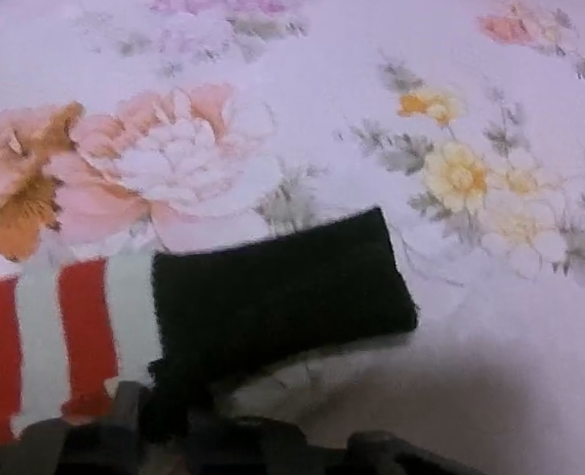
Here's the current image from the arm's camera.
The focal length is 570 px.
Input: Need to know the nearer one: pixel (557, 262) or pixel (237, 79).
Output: pixel (557, 262)
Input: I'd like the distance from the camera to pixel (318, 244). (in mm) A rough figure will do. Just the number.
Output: 179
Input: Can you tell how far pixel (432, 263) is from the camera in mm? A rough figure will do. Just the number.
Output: 196
